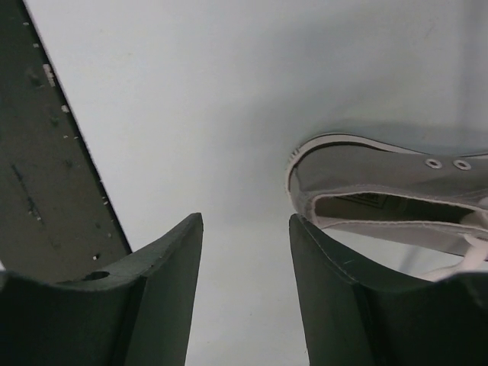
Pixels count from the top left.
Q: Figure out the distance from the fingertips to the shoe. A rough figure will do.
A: 60 millimetres
